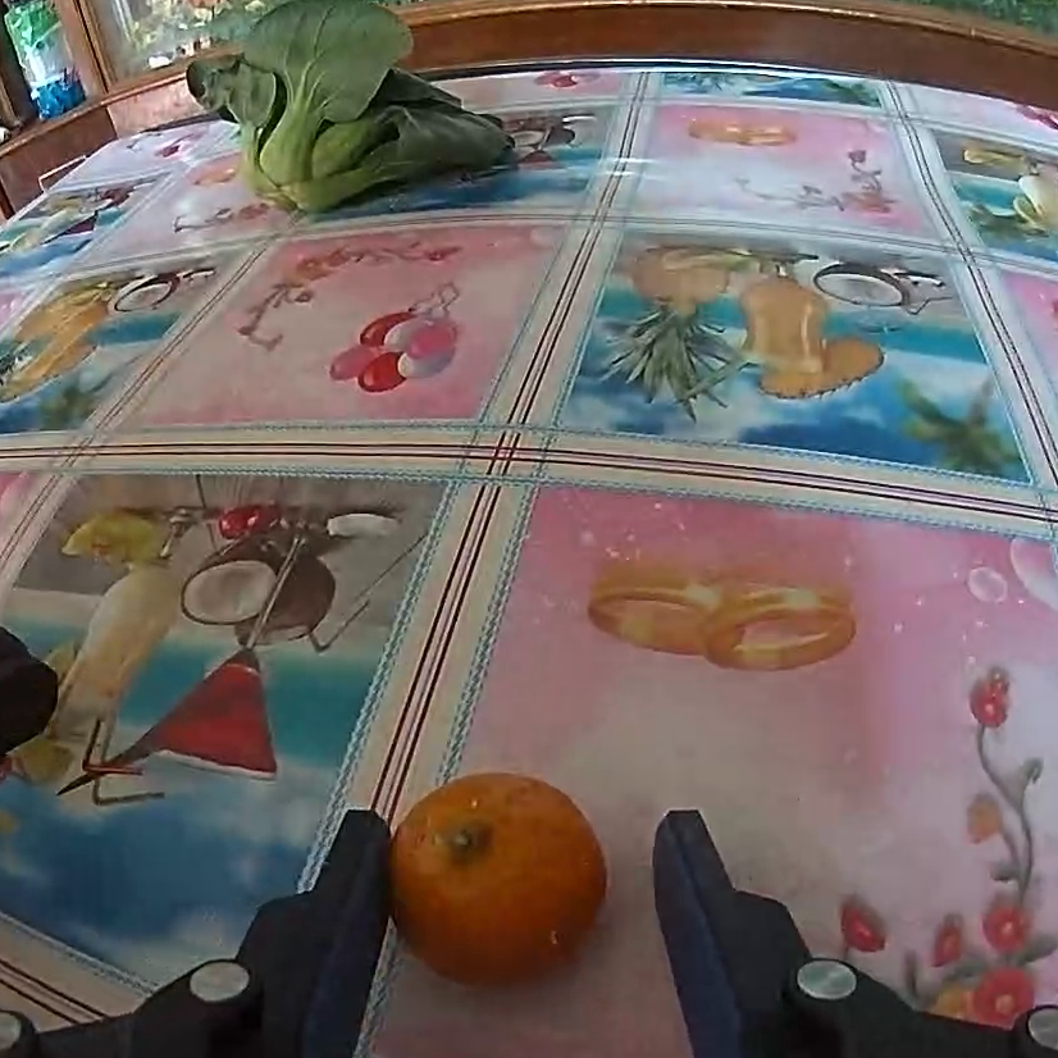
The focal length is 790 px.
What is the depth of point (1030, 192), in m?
0.269
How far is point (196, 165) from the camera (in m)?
0.410
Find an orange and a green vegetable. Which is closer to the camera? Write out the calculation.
Orange: at (500, 879), depth ≈ 10.2 cm
Green vegetable: at (336, 122), depth ≈ 28.4 cm
Compare the depths: 10.2 < 28.4
Answer: orange
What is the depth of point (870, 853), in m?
0.120
